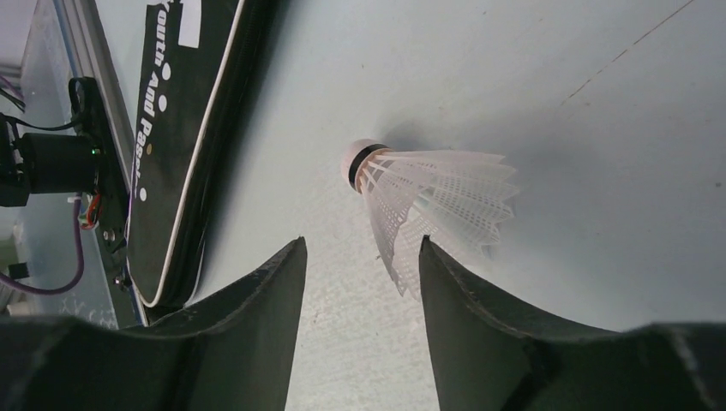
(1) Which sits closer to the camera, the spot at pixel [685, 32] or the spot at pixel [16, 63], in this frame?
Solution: spot at pixel [685, 32]
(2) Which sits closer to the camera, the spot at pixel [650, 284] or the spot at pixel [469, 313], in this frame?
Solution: spot at pixel [469, 313]
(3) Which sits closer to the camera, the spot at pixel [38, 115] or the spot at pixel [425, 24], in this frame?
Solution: spot at pixel [425, 24]
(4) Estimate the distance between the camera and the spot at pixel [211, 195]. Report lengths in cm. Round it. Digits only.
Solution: 27
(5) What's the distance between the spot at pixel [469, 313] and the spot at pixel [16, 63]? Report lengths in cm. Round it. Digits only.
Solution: 84
